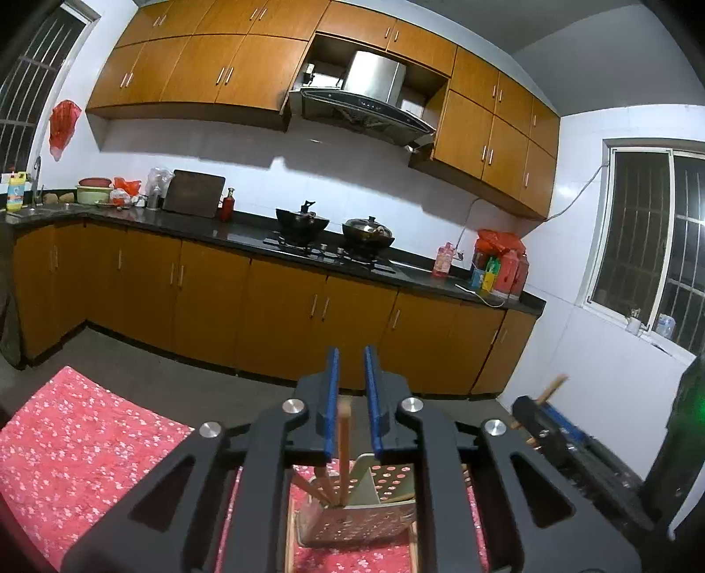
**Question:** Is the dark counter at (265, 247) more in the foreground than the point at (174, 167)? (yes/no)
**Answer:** yes

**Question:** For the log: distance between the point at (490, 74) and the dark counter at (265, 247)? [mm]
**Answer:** about 1981mm

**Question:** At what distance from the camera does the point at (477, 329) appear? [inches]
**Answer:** about 62.6in

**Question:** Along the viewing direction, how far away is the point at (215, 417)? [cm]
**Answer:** about 106.5cm

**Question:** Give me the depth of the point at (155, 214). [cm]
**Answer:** about 131.8cm

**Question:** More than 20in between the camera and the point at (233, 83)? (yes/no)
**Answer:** yes

